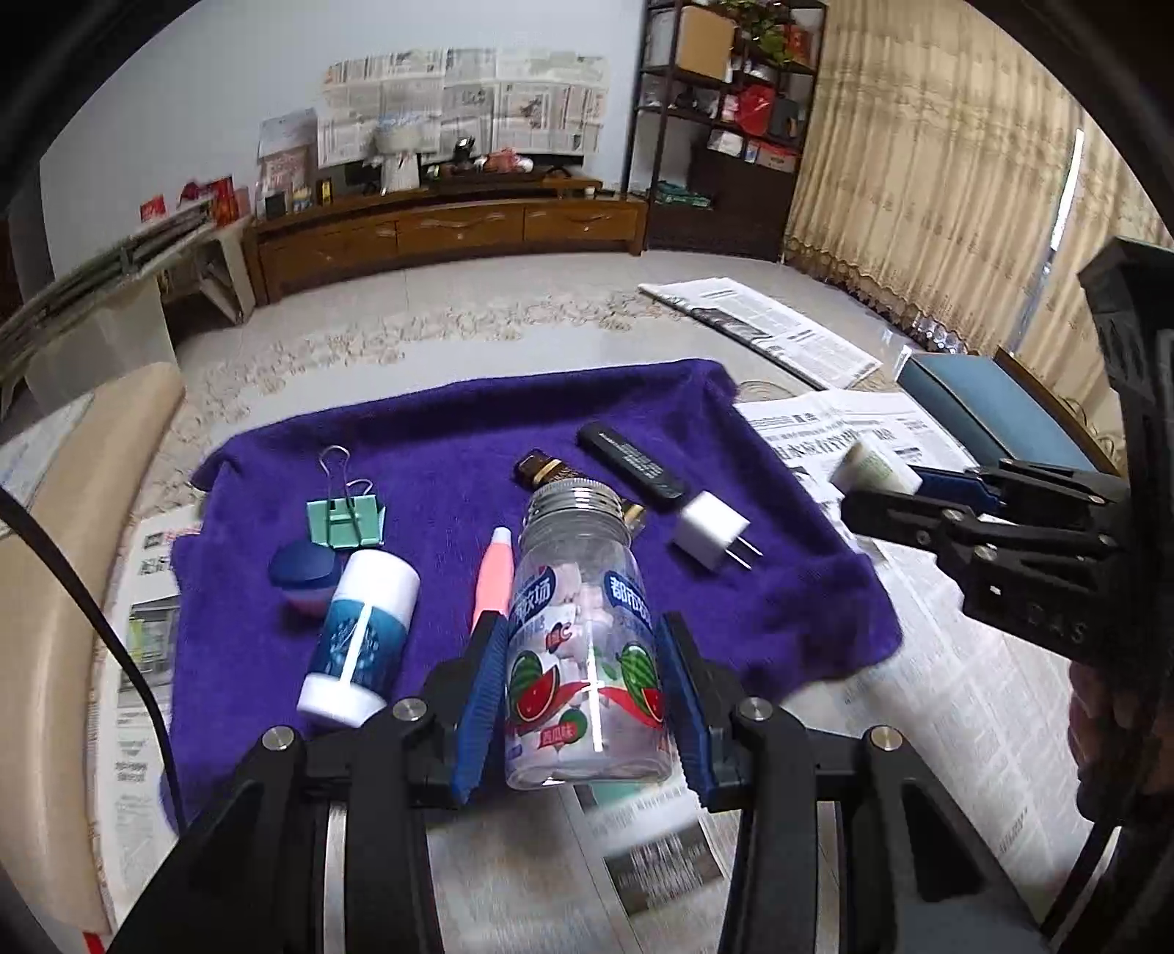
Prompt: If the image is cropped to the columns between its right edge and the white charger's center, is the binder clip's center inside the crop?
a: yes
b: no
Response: b

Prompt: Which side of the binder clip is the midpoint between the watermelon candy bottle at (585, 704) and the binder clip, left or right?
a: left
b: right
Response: b

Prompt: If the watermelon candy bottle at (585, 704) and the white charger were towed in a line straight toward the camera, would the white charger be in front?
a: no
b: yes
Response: a

